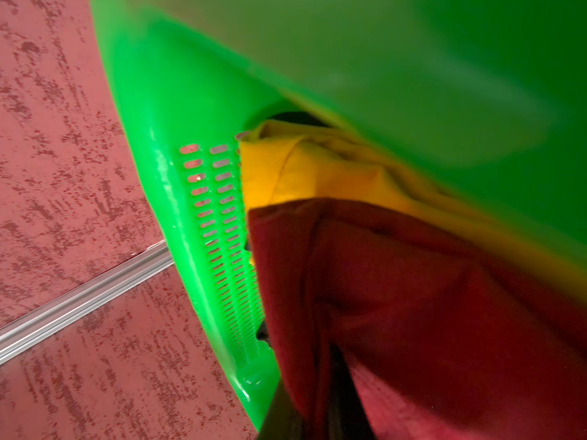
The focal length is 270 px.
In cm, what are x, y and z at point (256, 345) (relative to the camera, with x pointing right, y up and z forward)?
(-3.7, -12.0, 29.0)

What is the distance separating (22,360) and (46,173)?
0.319 m

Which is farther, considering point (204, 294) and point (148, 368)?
point (148, 368)

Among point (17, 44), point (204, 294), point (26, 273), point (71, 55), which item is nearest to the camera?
point (204, 294)

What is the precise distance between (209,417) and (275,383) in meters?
0.206

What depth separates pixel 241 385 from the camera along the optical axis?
1.008 ft

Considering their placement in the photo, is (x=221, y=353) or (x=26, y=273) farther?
(x=26, y=273)

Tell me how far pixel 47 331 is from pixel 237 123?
544 mm

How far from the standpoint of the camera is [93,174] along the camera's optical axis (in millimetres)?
353

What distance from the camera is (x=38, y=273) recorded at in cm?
41.2

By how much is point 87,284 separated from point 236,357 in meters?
0.367

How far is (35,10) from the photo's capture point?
8.56 inches

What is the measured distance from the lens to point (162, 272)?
56.2cm

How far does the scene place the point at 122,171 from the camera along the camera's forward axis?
1.238ft

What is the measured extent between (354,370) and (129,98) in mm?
115

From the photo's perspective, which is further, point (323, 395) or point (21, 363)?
point (21, 363)

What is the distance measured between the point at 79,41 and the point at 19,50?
0.137 ft

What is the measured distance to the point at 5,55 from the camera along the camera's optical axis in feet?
0.743

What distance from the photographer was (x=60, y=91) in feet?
0.875

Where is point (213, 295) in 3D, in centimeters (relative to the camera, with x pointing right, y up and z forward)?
(-5.5, -4.9, 19.7)

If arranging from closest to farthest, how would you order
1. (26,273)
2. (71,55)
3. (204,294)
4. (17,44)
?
(204,294)
(17,44)
(71,55)
(26,273)

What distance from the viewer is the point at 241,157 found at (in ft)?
0.416

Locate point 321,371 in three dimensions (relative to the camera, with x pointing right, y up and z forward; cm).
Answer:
(0.8, -3.9, 7.8)
